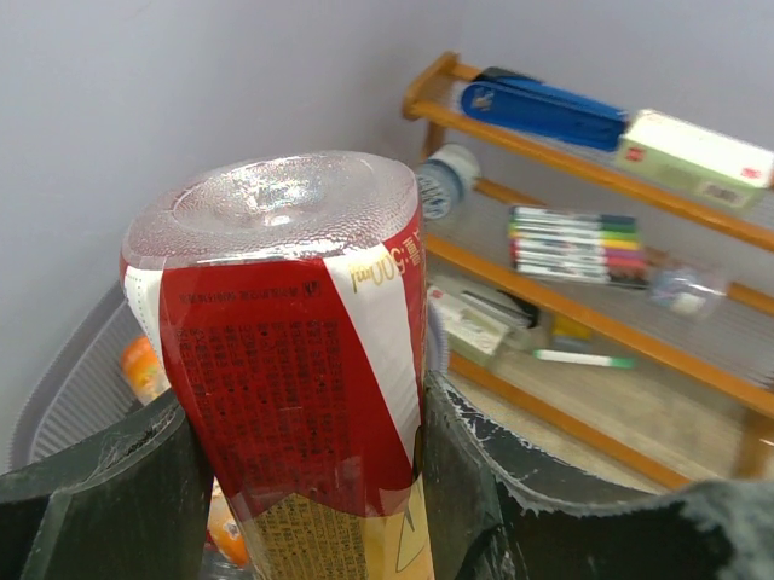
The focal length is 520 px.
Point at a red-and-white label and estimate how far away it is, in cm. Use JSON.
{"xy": [286, 338], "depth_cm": 9.0}
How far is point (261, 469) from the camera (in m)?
0.11
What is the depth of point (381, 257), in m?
0.09
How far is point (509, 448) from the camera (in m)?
0.09
